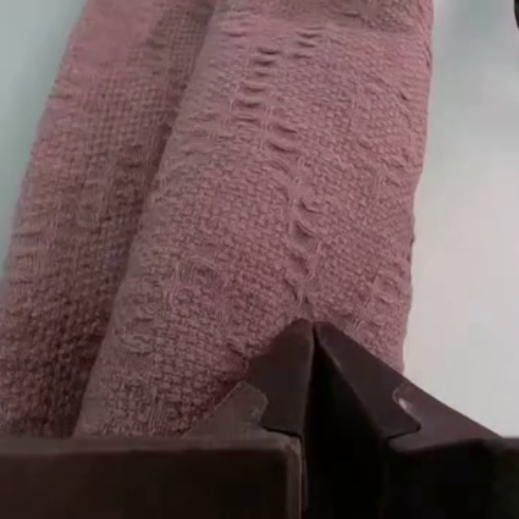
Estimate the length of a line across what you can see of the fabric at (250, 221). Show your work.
Actual size ≈ 12.1 cm
Endpoints: (16, 221), (413, 221)
Apparent size = 413 - 16 = 397 px
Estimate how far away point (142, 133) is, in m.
0.164
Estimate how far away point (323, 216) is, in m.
0.124
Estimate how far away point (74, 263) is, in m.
0.143
